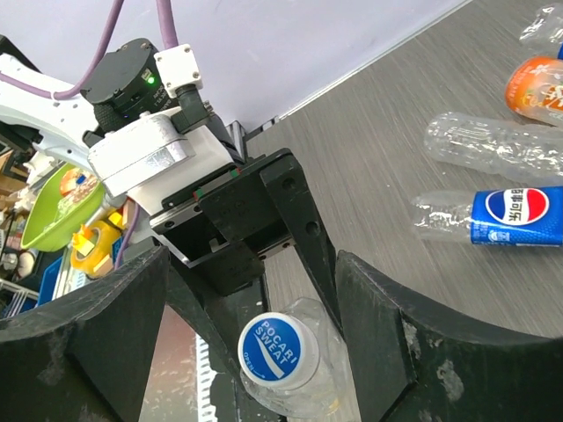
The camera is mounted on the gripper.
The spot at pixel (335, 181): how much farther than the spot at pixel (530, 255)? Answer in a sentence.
The spot at pixel (335, 181) is farther by 7.6 inches.
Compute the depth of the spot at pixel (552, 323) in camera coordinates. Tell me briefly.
About 14.5 inches.
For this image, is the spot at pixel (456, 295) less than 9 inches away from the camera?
Nope
